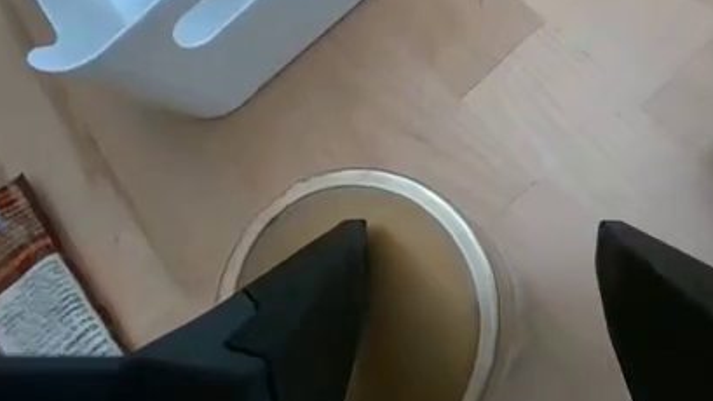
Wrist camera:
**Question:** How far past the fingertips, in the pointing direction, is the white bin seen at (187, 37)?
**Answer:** ~0.115 meters

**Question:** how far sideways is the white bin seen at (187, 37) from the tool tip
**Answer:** 0.100 meters to the left

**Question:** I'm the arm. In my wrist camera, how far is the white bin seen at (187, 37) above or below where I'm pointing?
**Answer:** 0.019 meters up

